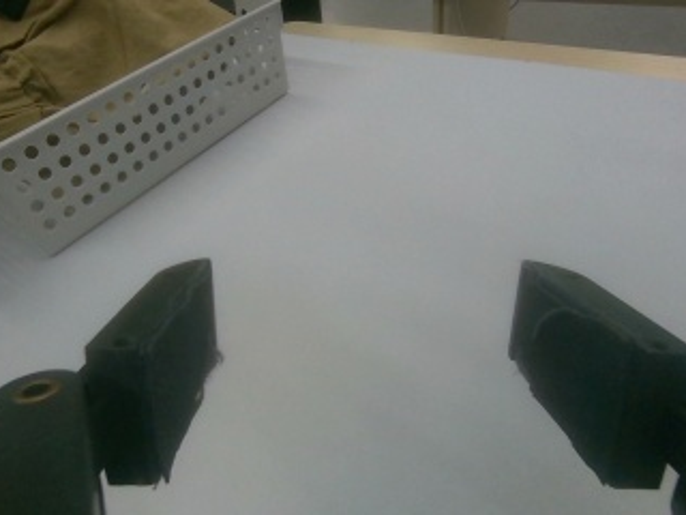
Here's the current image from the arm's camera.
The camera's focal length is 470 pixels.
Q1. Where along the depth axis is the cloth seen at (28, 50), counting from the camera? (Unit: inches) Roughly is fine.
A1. About 13in from the camera.

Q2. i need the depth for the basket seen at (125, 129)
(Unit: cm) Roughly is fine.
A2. Somewhere near 32cm.

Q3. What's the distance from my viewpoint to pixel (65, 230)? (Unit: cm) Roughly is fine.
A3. Roughly 31cm from the viewpoint.

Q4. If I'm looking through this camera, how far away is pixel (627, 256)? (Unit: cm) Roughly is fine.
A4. Roughly 25cm from the viewpoint.

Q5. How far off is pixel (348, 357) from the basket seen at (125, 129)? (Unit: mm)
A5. Around 231mm, point to point.

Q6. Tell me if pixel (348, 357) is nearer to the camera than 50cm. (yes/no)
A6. Yes

